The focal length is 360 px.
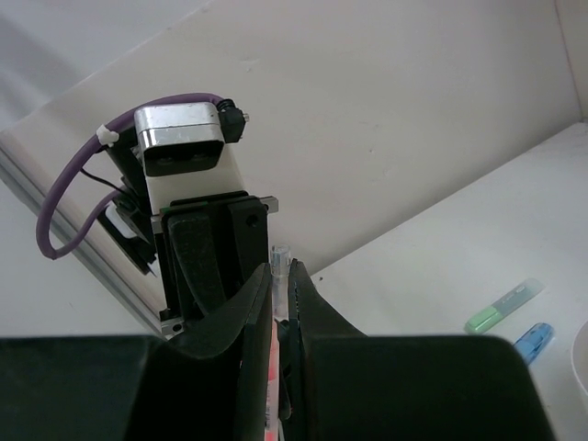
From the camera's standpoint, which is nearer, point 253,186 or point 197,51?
point 197,51

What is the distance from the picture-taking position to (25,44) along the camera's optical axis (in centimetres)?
59.0

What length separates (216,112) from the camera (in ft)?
0.631

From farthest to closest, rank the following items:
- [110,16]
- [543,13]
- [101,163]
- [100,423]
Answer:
[543,13] → [101,163] → [110,16] → [100,423]

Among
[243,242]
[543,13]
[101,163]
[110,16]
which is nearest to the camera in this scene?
[243,242]

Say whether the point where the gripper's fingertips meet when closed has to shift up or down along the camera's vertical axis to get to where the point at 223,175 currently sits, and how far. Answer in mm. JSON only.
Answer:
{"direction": "up", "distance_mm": 49}

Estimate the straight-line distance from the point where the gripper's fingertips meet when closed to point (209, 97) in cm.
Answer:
11.3

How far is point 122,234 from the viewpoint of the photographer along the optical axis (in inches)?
20.92

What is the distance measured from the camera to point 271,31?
64.0 cm

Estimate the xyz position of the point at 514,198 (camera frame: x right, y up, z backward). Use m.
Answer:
(0.407, 0.045, -0.669)

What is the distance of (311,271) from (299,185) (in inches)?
8.09

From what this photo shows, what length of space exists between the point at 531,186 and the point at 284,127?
480 millimetres

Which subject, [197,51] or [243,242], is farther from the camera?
[197,51]

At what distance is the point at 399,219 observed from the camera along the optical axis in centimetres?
81.8

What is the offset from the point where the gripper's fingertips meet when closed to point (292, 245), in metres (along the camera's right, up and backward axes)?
(-0.002, -0.031, -0.649)

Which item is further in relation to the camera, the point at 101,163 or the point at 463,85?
the point at 463,85

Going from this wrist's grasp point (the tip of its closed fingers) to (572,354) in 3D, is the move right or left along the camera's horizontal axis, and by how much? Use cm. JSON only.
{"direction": "right", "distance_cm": 25.0}

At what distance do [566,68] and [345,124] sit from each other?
490 mm

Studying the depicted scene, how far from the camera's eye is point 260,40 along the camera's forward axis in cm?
64.3

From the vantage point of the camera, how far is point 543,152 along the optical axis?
2.435 ft

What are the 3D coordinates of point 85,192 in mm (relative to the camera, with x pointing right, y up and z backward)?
(-396, 58, -679)

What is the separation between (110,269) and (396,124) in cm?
64.3

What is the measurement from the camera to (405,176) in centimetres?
78.4

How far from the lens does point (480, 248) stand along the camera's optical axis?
0.612m

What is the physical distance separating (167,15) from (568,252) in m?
0.730

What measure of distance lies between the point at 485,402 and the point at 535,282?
57.1cm

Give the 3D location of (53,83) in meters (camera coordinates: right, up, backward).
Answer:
(-0.415, 0.240, -0.615)
